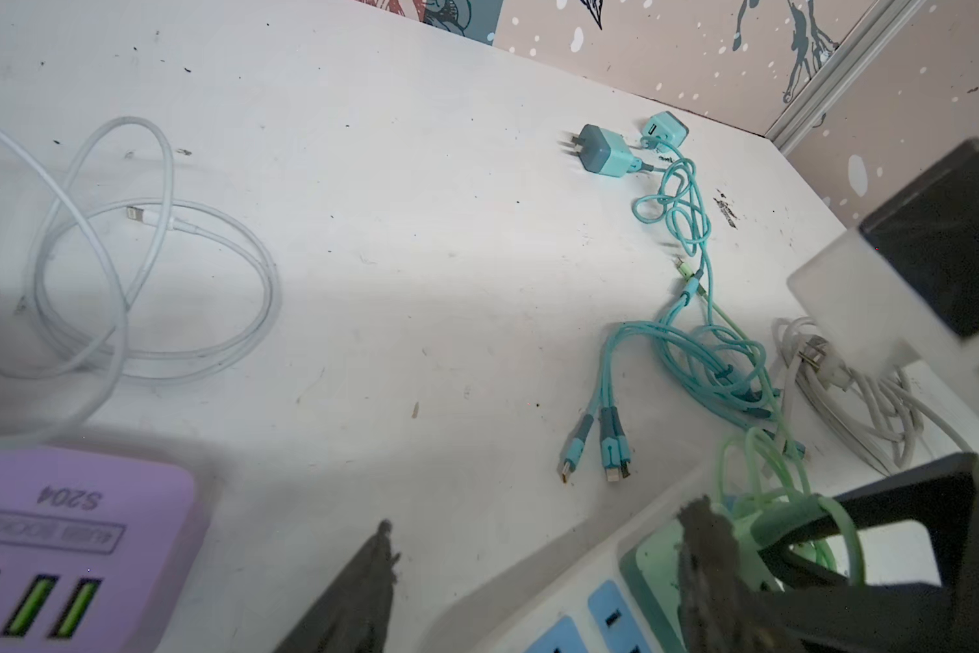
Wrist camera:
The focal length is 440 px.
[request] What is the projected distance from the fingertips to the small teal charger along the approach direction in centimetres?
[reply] 36.9 centimetres
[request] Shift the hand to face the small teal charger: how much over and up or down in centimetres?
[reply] 7.6 centimetres to the right, 1.8 centimetres up
